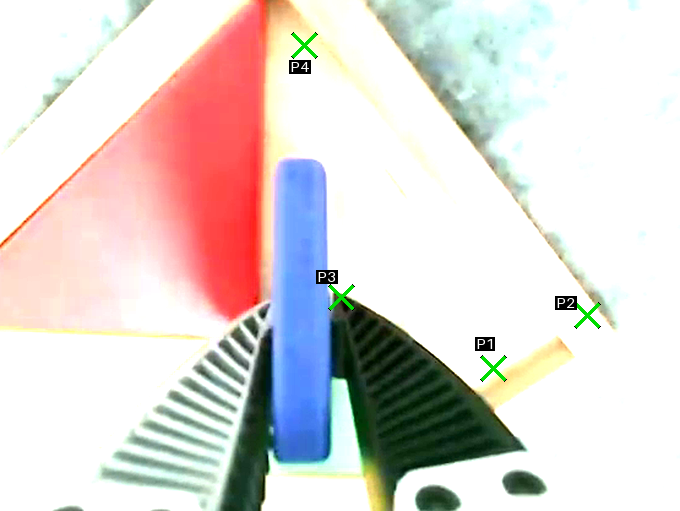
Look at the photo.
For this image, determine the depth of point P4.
roughly 10.7 cm
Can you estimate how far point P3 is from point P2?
roughly 5.5 cm
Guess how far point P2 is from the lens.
roughly 12.3 cm
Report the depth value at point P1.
roughly 13.7 cm
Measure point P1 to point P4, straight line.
roughly 8.8 cm
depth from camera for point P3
roughly 12.1 cm
